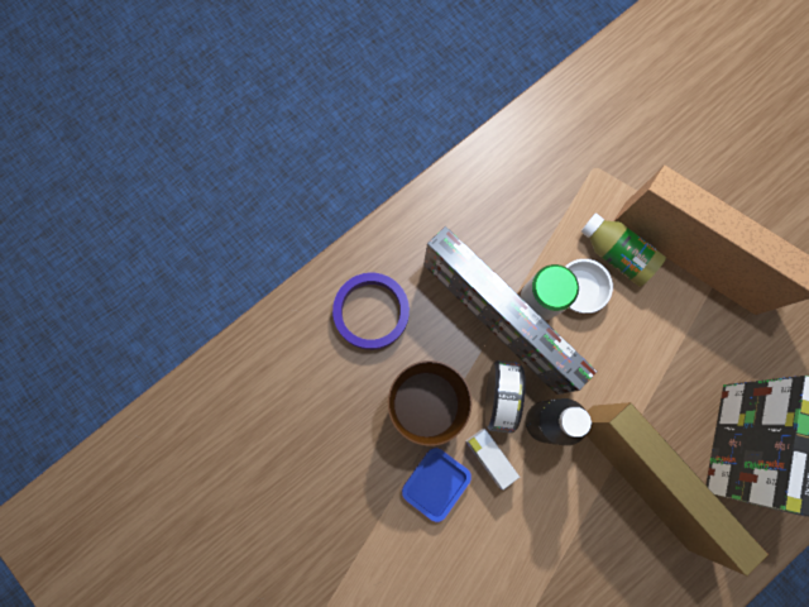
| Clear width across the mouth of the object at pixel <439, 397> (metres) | 0.092 |
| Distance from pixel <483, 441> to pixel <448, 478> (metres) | 0.070 |
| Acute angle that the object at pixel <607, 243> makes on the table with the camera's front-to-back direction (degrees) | 54 |
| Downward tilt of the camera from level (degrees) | 80 |
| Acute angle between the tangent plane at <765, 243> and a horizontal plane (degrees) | 0 |
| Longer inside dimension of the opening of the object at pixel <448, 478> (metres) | 0.064 |
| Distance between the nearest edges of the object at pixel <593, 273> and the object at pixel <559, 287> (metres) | 0.006 |
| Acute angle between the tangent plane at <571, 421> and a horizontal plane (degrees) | 0 |
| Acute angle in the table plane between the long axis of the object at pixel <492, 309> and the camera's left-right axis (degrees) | 45 |
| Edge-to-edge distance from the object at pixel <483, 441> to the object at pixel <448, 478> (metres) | 0.019 |
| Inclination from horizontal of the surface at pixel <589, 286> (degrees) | 0 |
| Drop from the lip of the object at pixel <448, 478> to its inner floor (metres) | 0.013 |
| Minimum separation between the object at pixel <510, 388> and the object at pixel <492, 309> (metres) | 0.013 |
